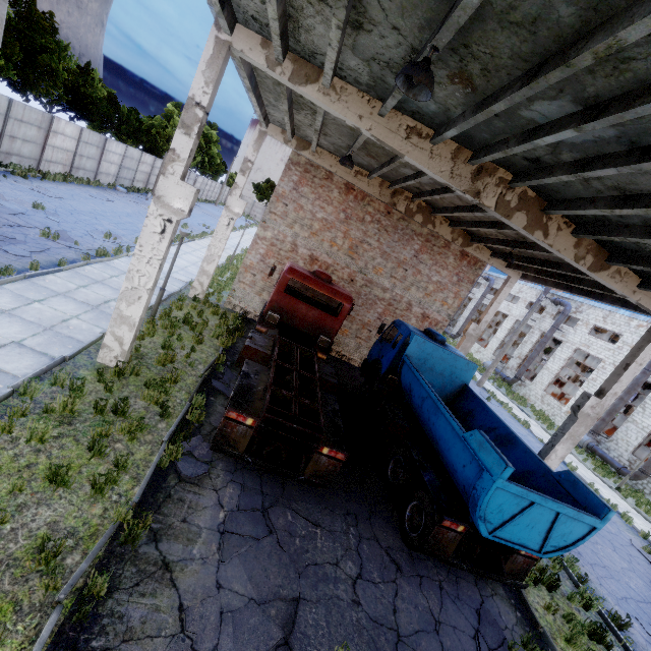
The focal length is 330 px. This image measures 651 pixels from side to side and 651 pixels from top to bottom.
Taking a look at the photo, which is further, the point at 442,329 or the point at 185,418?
the point at 442,329

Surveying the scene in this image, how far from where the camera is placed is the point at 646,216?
20.0ft

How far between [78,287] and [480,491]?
12.9 metres

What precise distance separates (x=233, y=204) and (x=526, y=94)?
11.7 metres

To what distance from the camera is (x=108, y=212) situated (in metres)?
20.8

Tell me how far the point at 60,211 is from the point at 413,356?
18.7m

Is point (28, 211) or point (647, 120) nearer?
point (647, 120)

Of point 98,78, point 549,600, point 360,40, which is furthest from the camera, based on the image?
point 98,78

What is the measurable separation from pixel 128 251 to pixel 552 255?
57.8ft

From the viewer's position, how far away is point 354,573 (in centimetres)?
630

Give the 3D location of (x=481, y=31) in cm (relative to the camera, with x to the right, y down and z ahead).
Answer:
(187, -353, 390)

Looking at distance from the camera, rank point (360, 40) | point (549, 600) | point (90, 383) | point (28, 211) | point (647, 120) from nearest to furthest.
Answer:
1. point (647, 120)
2. point (360, 40)
3. point (90, 383)
4. point (549, 600)
5. point (28, 211)

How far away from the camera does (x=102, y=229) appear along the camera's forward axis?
17203 millimetres

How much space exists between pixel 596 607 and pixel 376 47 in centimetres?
1407

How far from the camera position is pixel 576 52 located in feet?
11.0

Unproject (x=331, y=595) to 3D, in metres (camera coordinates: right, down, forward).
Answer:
(0.10, 4.71, 5.68)

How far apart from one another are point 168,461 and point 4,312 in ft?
19.7

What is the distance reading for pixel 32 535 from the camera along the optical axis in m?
4.45

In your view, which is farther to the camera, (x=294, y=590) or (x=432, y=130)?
(x=432, y=130)

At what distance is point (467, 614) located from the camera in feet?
22.0

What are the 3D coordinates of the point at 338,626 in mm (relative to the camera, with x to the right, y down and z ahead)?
(206, 4862, 5266)

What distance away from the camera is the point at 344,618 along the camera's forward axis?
5.43 metres

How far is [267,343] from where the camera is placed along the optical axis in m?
10.4
